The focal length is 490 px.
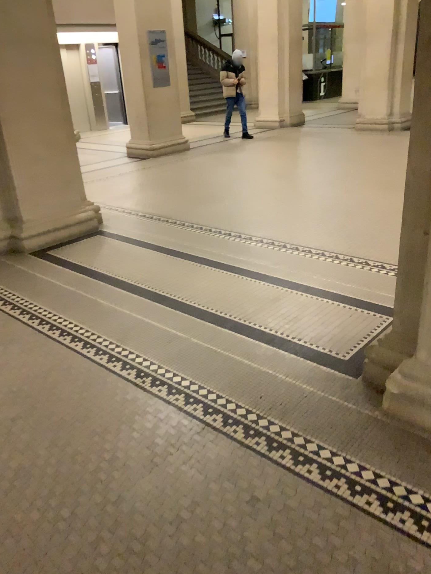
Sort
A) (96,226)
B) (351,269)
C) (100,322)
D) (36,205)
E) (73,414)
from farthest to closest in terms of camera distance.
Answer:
1. (96,226)
2. (36,205)
3. (351,269)
4. (100,322)
5. (73,414)

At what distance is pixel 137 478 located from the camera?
194 centimetres

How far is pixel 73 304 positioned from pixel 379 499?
7.81ft

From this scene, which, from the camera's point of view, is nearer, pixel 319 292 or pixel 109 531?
pixel 109 531

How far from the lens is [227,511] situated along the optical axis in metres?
1.78

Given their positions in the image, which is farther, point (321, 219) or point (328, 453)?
point (321, 219)

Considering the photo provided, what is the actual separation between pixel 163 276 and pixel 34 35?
2405 millimetres

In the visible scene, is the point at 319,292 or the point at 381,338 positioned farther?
the point at 319,292

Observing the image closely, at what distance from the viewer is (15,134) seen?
4.30 meters

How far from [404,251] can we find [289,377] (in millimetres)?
838

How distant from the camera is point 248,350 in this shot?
9.11 ft

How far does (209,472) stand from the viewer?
1.95 meters

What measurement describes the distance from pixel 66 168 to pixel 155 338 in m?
2.54

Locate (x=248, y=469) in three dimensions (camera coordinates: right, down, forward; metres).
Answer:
(0.13, 0.72, 1.95)

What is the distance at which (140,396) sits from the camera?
2.44 m

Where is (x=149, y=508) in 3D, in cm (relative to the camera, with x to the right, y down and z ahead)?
(-24, 81, 181)

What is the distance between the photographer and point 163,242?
4.51 metres

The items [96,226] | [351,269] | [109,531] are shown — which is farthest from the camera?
[96,226]

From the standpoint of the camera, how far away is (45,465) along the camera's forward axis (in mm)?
2039

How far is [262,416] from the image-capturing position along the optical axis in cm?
224

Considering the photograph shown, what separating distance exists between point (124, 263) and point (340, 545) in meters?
2.94

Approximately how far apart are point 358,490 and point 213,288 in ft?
6.45

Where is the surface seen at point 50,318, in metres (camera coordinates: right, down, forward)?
(-1.10, 0.21, 3.26)
